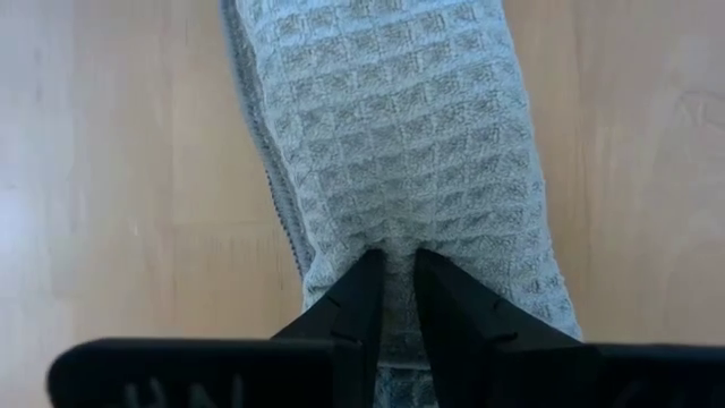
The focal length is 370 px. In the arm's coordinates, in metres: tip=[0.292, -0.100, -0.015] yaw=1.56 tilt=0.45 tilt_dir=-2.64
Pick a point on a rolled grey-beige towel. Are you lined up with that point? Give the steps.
Rolled grey-beige towel: at (395, 147)
Spot straight below the gripper: (399, 271)
Gap right in the picture: about 0.002 m
Gap up in the picture: about 0.033 m
Picture right, in the arm's axes = (cos(yaw), sin(yaw)) = (cos(1.56), sin(1.56)) = (0.011, 1.000)
Picture up, in the arm's axes = (-sin(yaw), cos(yaw)) = (-1.000, 0.011)
Move = gap right * picture right + gap up * picture up = 0.002 * (0.011, 1.000) + 0.033 * (-1.000, 0.011) = (-0.033, 0.002) m
New position = tip + move = (0.292, -0.100) + (-0.033, 0.002) = (0.259, -0.098) m
Distance to move = sqrt((-0.033)^2 + 0.002^2) = 0.033 m
Lined up (within 0.02 m)? 0.033 >= 0.02, so no
